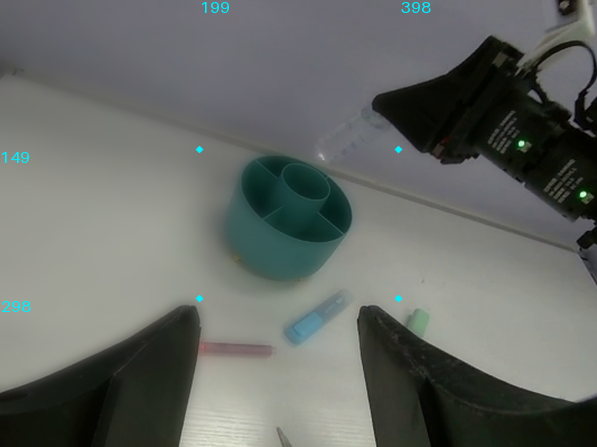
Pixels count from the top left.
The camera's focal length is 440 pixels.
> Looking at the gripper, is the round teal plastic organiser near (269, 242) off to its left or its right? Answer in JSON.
{"value": "left"}
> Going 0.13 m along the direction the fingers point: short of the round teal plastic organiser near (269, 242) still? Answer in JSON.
{"value": true}
